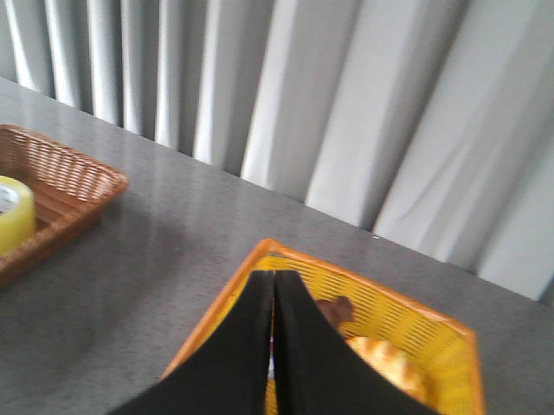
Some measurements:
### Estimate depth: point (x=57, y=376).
roughly 43.7 centimetres

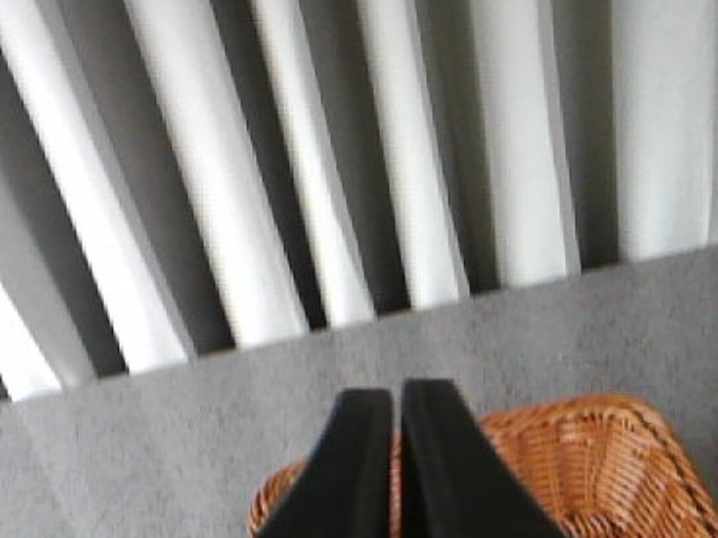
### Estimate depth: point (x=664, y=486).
roughly 52.3 centimetres

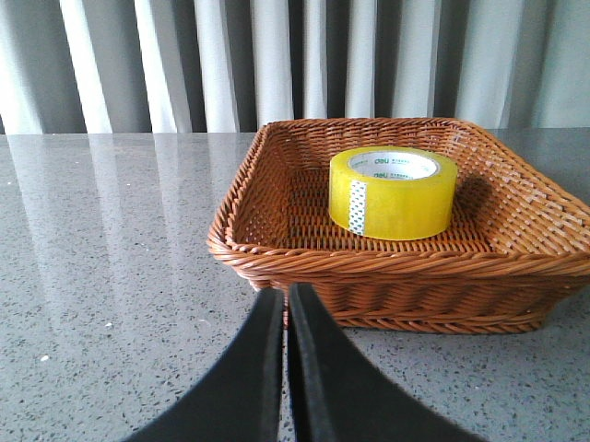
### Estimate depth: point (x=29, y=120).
roughly 77.5 centimetres

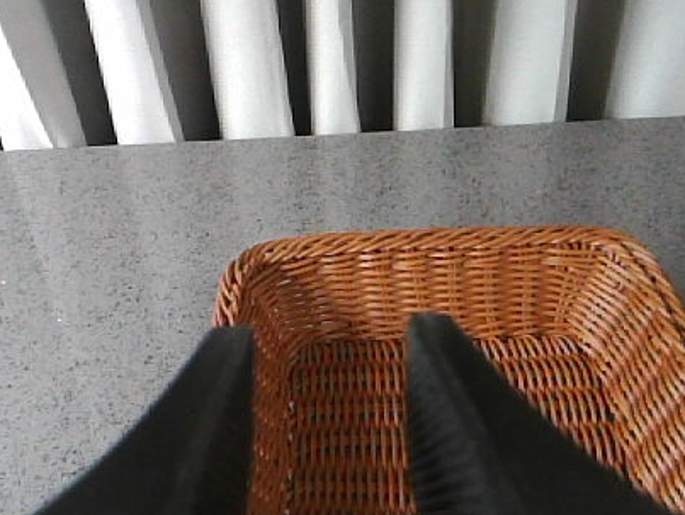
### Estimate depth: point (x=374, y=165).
roughly 66.3 centimetres

